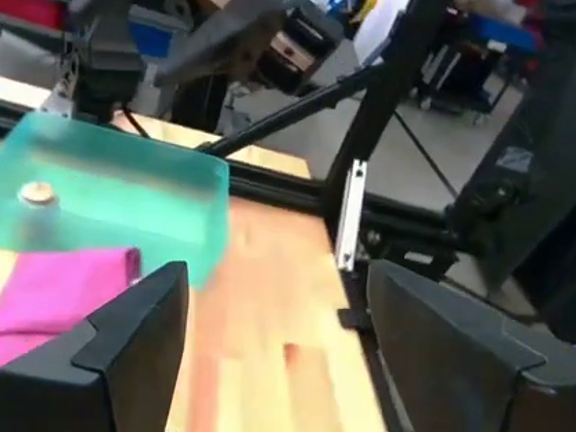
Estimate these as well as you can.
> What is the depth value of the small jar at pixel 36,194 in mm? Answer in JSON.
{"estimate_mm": 408}
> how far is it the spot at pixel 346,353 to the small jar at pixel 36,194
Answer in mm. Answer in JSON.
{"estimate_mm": 355}
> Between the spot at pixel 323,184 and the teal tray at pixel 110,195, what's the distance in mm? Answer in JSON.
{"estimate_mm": 311}
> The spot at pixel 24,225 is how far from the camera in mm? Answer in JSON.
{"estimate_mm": 398}
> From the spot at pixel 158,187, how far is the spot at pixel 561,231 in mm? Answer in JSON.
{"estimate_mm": 2229}
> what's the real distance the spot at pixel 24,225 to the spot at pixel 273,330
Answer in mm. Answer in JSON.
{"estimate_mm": 269}
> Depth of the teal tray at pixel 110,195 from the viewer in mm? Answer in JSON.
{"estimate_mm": 535}
